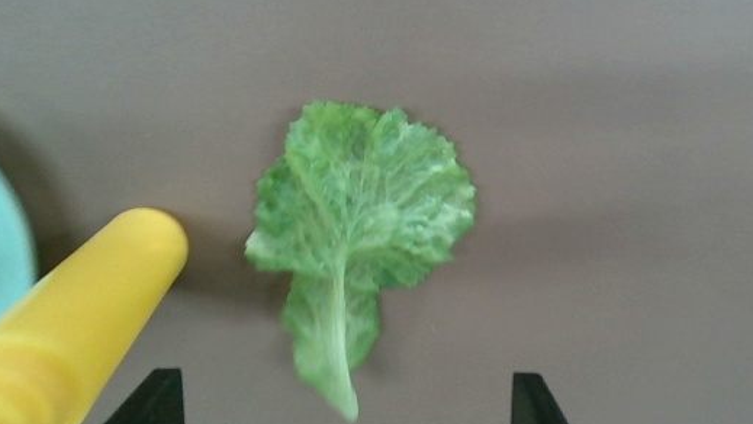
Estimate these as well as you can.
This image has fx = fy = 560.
If the gripper must avoid moving toward the yellow squeeze bottle @ (x=23, y=385), should it shift left or right in the camera image? -> Right
Which fits the blank to make this false, closer to or farther from: 'the yellow squeeze bottle @ (x=23, y=385) is ___ the camera than the lettuce leaf'? -> Farther from
Would it be accurate to say the lettuce leaf is farther from the camera than the yellow squeeze bottle @ (x=23, y=385)? -> Yes
Reading the image from left to right, which do you come to first, the lettuce leaf or the yellow squeeze bottle @ (x=23, y=385)? -> The yellow squeeze bottle
